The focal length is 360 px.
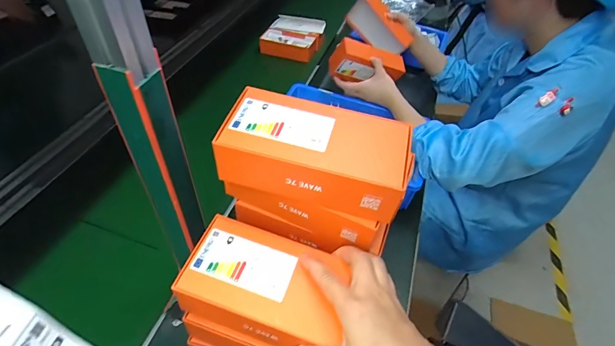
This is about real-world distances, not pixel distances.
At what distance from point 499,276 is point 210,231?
4.543 feet

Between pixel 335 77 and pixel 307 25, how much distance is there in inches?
18.78

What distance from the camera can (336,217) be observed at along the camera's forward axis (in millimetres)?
372

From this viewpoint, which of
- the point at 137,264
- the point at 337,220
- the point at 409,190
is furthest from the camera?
the point at 409,190

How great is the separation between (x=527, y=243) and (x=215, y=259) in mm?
1605

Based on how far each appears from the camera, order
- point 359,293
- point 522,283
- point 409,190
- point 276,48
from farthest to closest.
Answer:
1. point 522,283
2. point 276,48
3. point 409,190
4. point 359,293

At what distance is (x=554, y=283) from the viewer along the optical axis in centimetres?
149.3

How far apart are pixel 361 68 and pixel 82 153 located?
714mm

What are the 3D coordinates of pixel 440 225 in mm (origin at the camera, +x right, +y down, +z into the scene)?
(385, 151, 1042)

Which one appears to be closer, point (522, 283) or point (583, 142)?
point (583, 142)

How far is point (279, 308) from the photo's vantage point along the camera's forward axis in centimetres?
33.4

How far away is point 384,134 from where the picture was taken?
1.230 feet

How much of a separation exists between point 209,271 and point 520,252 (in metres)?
1.545

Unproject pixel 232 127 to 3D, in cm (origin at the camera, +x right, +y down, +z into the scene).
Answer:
(-7.2, -4.5, 34.9)

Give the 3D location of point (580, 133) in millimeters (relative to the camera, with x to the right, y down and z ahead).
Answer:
(548, -79, 723)

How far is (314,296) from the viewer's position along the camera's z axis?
34.2 centimetres

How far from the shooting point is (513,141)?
67.0cm

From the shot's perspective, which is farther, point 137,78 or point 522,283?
point 522,283

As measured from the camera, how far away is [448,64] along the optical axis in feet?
3.696

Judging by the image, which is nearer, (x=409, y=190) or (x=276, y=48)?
(x=409, y=190)

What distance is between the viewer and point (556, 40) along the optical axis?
2.547 feet

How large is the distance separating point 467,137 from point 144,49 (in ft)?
1.968

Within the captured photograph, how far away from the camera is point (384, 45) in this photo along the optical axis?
40.35 inches
